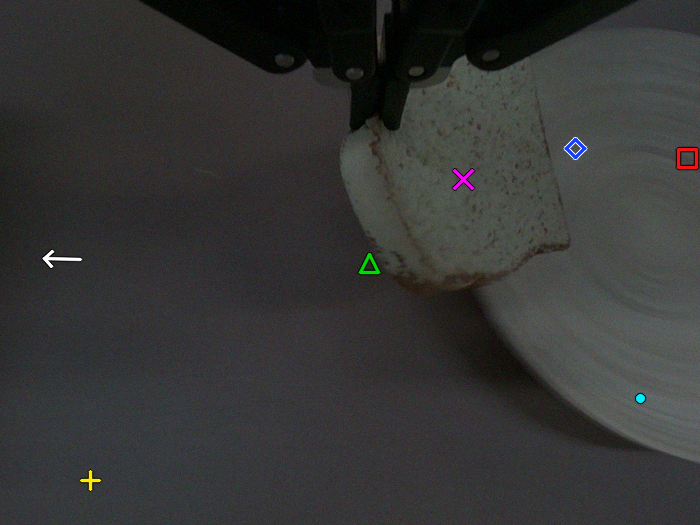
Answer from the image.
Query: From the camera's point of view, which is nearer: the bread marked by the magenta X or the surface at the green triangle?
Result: The bread marked by the magenta X.
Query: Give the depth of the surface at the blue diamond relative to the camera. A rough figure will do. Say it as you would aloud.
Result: Three hundred four millimetres.
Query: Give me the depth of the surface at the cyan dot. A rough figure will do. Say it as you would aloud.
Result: Two hundred thirty-seven millimetres.
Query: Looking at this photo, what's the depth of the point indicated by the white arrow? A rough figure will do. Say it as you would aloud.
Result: Two hundred eighty-five millimetres.
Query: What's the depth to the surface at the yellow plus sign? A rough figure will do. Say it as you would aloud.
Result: Two hundred forty-four millimetres.
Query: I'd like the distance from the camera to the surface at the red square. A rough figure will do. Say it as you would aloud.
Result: Three hundred seven millimetres.
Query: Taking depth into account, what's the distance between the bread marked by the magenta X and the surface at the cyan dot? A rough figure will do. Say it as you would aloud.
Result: One hundred seventy-seven millimetres.
